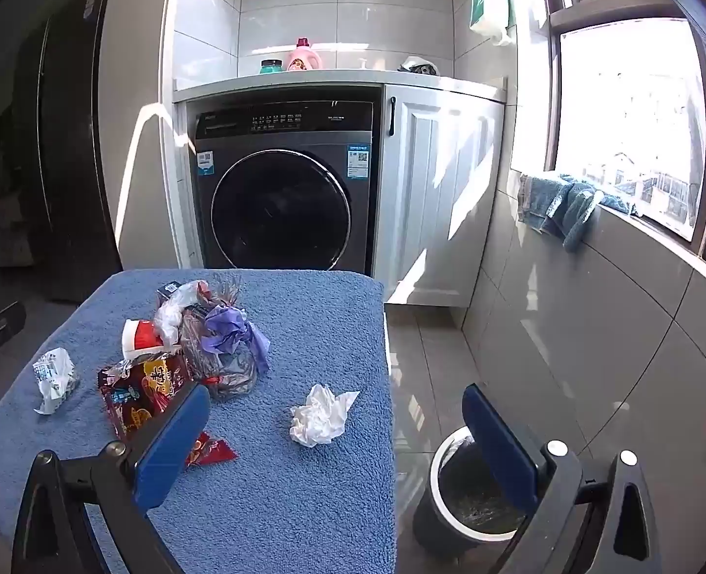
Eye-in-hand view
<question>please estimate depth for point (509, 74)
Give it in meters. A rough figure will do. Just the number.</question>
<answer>0.69</answer>
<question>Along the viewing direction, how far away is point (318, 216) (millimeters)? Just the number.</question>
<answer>938</answer>
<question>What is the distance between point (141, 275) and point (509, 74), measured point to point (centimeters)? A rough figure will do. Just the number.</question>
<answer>119</answer>
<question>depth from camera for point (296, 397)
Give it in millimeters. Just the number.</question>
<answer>317</answer>
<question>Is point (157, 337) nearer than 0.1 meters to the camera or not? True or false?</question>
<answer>False.</answer>
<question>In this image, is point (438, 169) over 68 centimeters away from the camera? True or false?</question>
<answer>True.</answer>
